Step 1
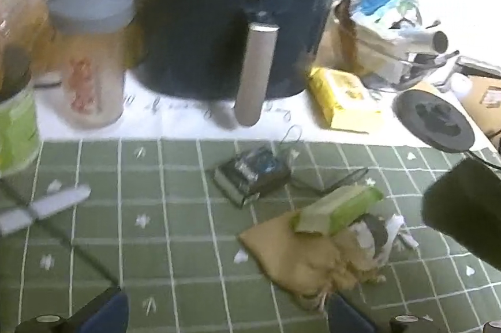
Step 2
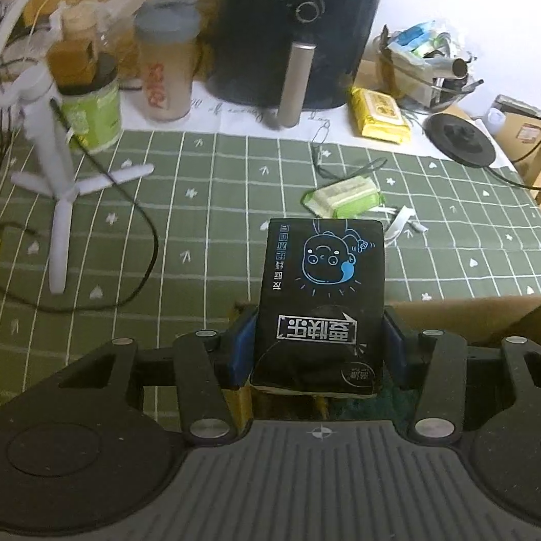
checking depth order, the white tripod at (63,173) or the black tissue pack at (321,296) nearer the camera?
The black tissue pack.
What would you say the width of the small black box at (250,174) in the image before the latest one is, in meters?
0.057 m.
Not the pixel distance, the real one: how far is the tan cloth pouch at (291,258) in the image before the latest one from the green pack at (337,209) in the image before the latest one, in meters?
0.074 m.
